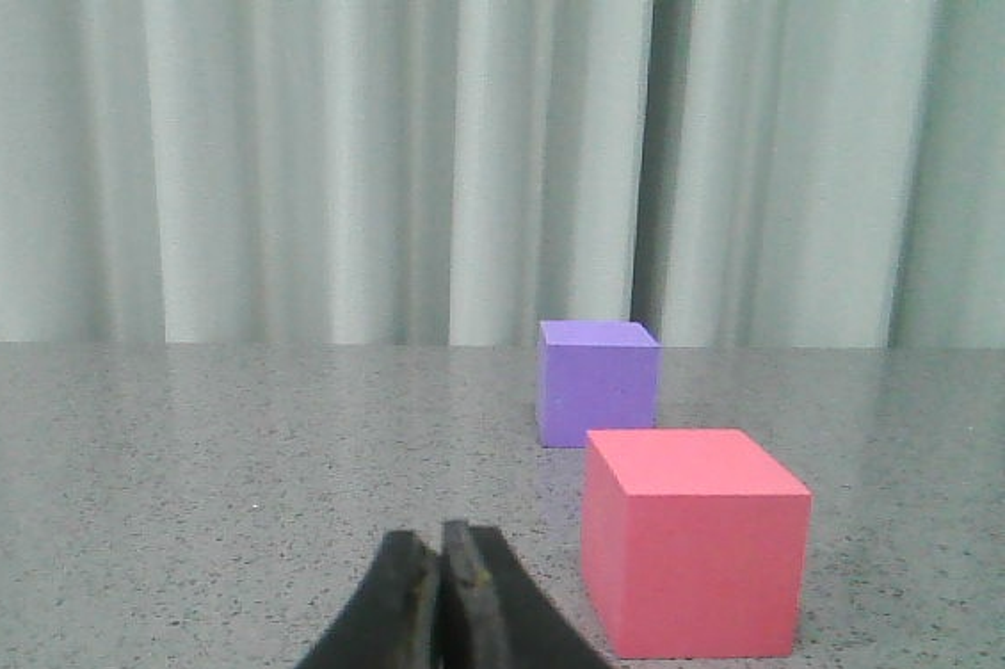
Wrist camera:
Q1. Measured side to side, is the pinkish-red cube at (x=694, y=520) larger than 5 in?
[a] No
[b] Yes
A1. [a]

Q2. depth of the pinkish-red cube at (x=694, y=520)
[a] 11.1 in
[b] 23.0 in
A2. [a]

